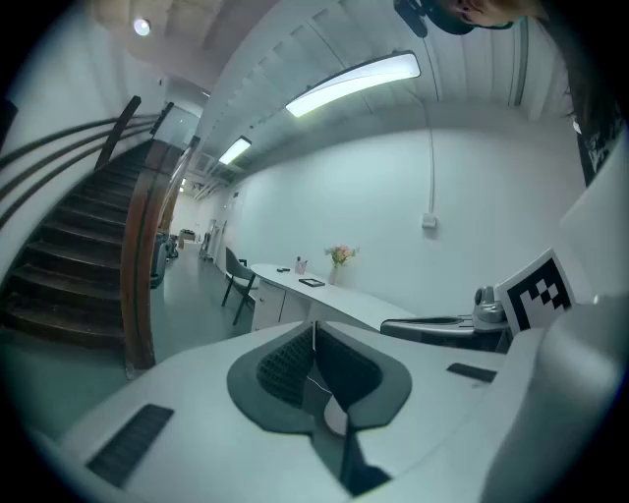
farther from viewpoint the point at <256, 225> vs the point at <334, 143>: The point at <256, 225>
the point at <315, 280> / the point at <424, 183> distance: 1.12 m
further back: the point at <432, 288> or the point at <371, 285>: The point at <371, 285>
